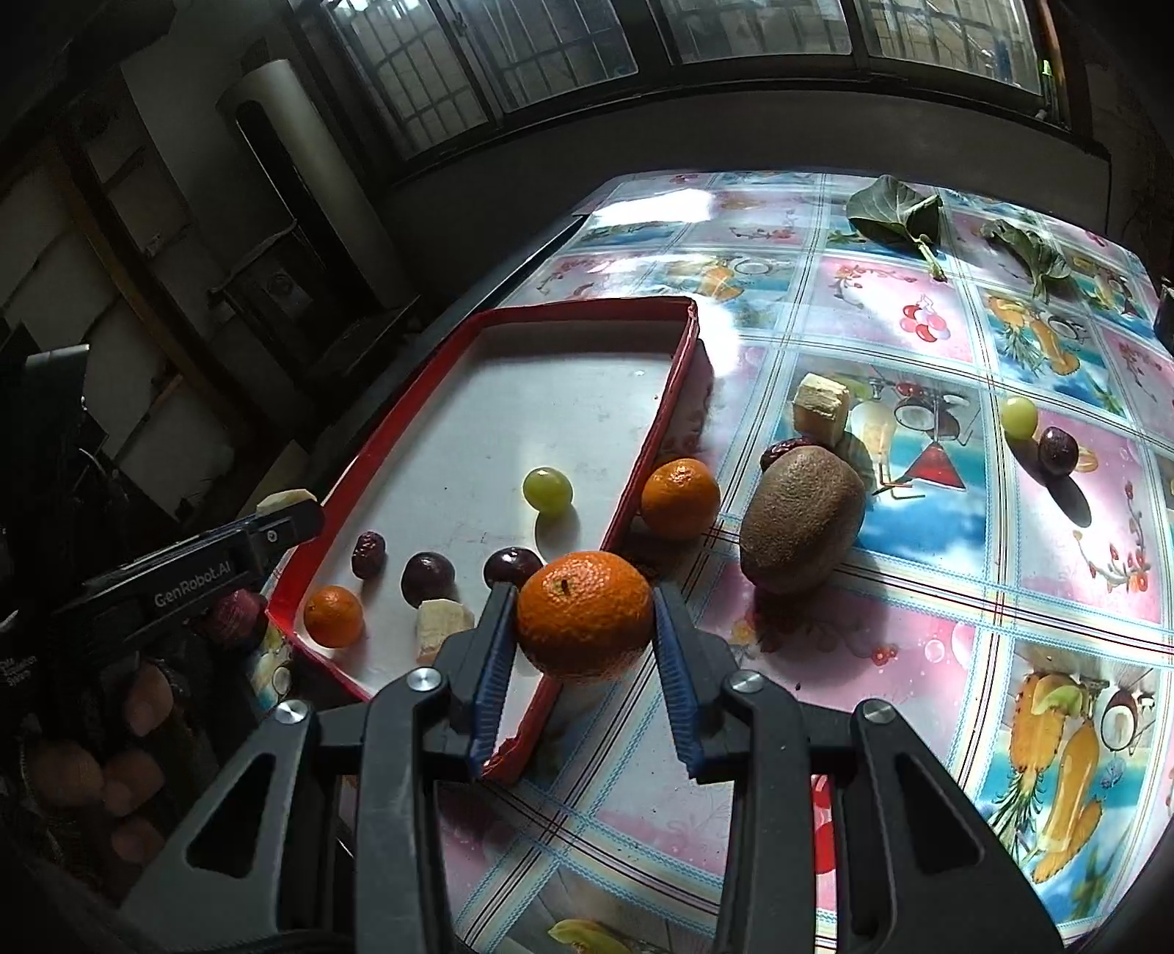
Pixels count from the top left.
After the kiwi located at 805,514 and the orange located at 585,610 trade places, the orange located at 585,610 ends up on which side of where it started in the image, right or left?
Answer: right
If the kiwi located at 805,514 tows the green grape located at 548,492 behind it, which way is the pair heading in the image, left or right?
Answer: right
